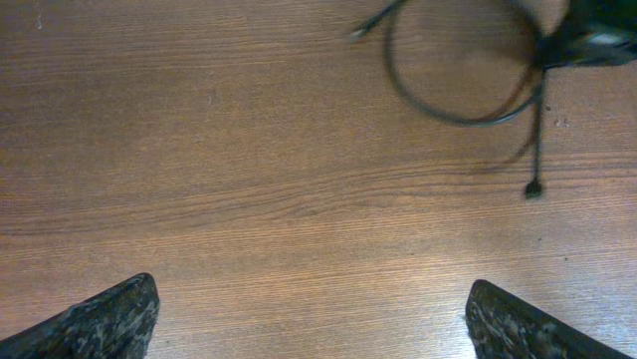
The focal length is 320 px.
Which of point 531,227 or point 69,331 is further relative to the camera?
point 531,227

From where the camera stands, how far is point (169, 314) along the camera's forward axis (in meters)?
0.32

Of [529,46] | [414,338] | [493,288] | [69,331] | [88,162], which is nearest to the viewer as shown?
[69,331]

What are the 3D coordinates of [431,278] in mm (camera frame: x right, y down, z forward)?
(112, 98, 322)

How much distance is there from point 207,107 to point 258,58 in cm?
7.7

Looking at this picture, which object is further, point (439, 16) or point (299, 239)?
point (439, 16)

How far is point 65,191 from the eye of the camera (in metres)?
0.33

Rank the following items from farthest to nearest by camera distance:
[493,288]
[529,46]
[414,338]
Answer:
[529,46] > [414,338] > [493,288]

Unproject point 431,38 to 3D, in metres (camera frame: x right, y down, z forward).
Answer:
(0.126, -0.159, 0.360)

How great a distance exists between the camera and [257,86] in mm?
350

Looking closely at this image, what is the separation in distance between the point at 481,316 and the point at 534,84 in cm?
35.7

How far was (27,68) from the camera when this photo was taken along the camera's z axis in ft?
1.15

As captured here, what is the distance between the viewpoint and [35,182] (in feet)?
1.09

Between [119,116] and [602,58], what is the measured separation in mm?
468

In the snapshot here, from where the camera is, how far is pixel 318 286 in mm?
320

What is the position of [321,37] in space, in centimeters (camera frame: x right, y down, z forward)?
(0.3, -15.9, 35.9)

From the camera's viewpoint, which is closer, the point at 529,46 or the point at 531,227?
the point at 531,227

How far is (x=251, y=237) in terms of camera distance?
0.33m

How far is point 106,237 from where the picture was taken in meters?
0.33

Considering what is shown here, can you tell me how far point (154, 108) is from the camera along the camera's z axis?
345 millimetres

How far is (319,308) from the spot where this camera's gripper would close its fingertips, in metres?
0.24

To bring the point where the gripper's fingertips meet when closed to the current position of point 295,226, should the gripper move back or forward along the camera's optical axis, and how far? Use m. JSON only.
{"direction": "forward", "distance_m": 0.233}

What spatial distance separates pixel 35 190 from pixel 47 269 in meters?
0.08

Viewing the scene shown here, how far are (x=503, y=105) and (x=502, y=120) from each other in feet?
0.06

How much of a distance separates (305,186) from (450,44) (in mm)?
228

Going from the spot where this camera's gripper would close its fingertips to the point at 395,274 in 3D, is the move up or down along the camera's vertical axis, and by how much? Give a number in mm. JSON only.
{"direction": "down", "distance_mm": 61}

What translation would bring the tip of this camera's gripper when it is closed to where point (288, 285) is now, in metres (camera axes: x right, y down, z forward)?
(-0.030, 0.071, 0.225)
